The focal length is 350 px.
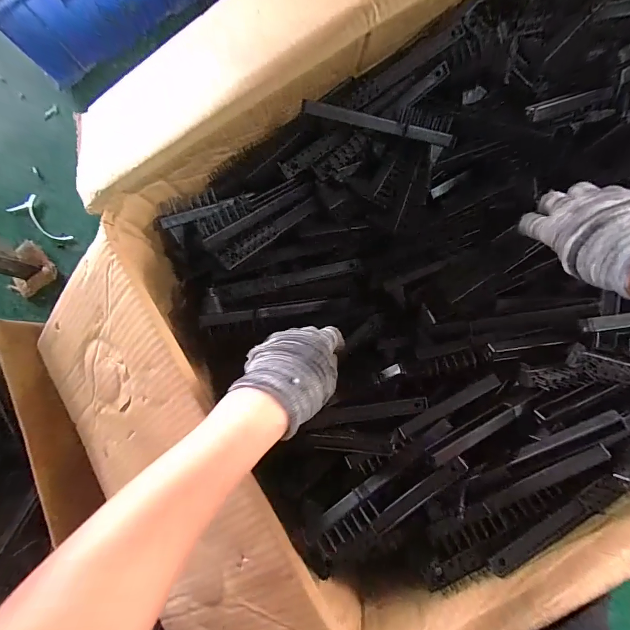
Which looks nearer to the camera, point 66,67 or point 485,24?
point 485,24

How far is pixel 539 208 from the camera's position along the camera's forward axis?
1.134 feet

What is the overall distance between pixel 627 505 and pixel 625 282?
9.00 inches

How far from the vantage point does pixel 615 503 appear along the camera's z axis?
344 millimetres

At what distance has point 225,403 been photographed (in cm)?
25.9

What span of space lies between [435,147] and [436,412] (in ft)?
0.989

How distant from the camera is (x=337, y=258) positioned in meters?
0.446

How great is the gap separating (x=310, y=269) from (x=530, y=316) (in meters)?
0.252

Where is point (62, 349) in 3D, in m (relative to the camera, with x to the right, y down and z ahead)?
(-0.301, 0.042, 0.421)

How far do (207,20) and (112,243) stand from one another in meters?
0.324

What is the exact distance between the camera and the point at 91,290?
14.53 inches

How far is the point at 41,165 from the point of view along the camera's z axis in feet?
2.113

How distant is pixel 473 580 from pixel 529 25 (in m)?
0.574

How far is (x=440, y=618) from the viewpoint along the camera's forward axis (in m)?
0.313

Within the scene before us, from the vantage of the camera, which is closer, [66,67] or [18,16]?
[18,16]

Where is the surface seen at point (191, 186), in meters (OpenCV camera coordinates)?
(-0.151, -0.157, 0.432)

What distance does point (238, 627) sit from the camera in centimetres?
31.8

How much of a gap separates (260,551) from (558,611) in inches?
9.09

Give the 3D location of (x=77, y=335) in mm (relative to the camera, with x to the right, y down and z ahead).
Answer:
(-266, 22, 395)

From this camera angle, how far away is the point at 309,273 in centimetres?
44.1

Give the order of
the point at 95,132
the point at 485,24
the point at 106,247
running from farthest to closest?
the point at 95,132, the point at 485,24, the point at 106,247

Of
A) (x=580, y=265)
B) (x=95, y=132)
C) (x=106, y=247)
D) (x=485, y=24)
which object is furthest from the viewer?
(x=95, y=132)

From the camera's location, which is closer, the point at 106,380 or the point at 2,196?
the point at 106,380
